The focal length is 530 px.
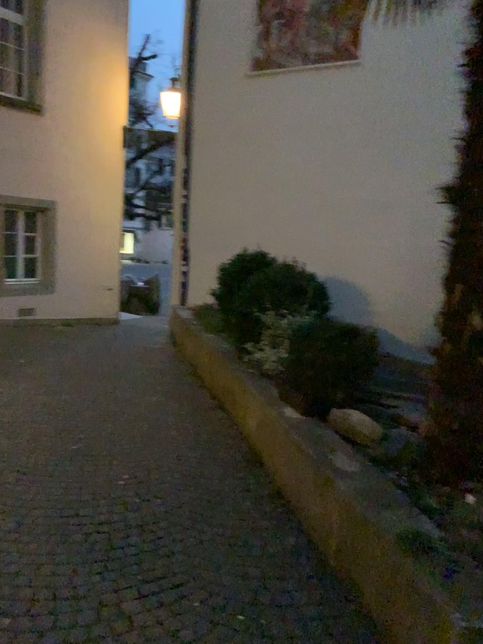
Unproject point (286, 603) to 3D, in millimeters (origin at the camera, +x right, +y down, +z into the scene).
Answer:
(187, 1164, 2154)

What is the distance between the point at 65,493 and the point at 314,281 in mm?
2872

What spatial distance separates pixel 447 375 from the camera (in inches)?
100

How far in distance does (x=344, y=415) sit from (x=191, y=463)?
3.65 feet

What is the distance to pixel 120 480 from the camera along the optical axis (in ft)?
10.8

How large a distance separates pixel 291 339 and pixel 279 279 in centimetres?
113

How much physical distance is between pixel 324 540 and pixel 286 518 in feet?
1.38

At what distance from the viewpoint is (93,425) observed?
4230mm

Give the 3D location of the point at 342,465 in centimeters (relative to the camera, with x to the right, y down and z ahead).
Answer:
(49, 73, 260)

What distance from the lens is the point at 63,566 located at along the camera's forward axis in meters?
2.38

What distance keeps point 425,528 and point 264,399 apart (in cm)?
201

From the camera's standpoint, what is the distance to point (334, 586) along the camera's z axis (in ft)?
7.40

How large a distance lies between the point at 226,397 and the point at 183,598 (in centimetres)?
226

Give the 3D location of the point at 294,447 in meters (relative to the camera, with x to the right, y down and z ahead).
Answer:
(0.31, 0.76, 3.04)

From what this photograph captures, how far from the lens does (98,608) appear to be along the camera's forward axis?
210 centimetres

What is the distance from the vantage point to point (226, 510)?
9.64 feet

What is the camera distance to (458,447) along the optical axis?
254cm

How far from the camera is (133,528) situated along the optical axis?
2717mm
